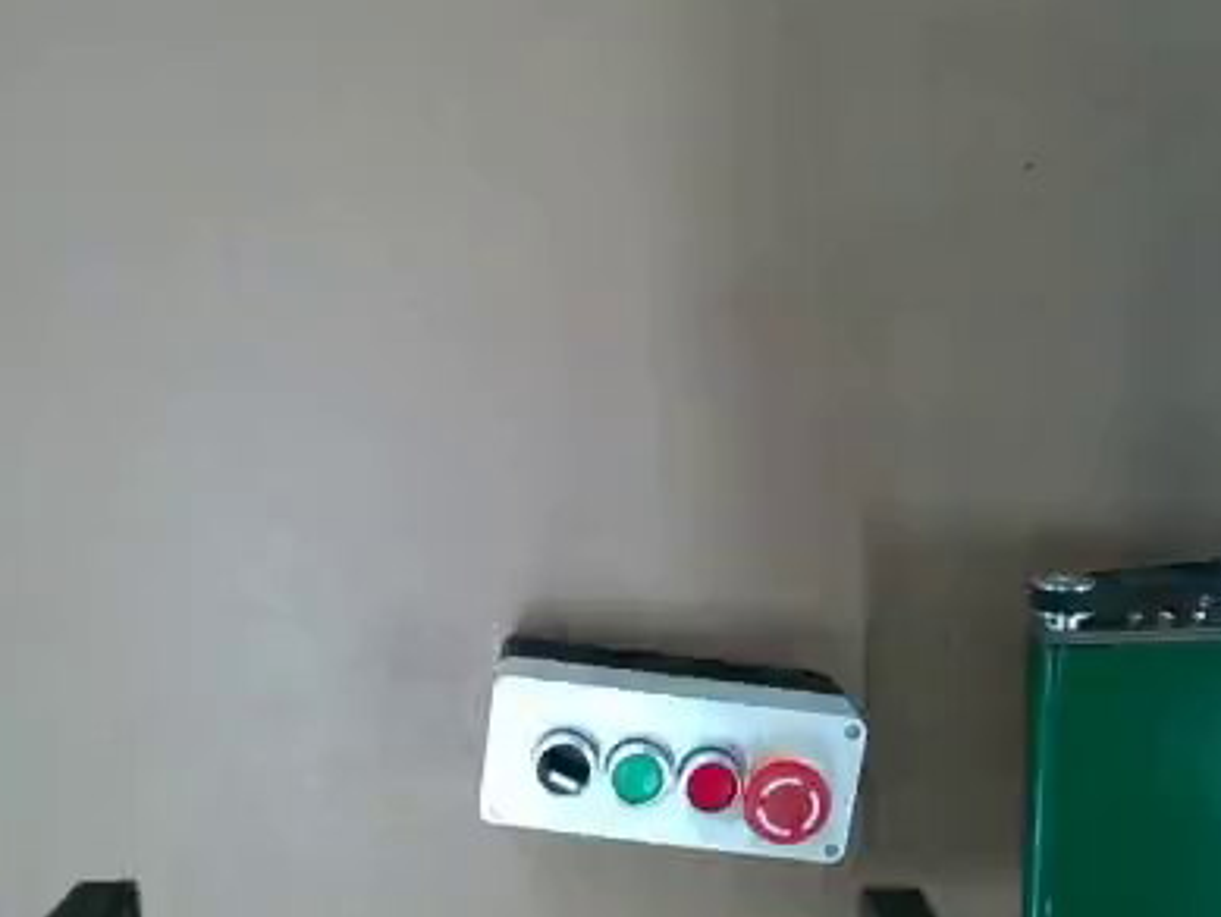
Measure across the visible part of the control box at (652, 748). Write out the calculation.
Physical size ≈ 16.9 cm
Endpoints: (487, 729), (858, 772)
Size in the image = sqrt((858 - 487)^2 + (772 - 729)^2) = 373 px
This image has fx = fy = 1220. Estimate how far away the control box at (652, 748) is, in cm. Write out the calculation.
Depth = focal length * physical size / size in the image = 1220 * 16.9 / 373 = 55.3 cm
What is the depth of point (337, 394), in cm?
58.9
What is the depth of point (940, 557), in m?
0.606
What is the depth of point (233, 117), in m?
0.566
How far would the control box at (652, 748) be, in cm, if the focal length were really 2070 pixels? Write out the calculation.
Depth = focal length * physical size / size in the image = 2070 * 16.9 / 373 = 93.8 cm
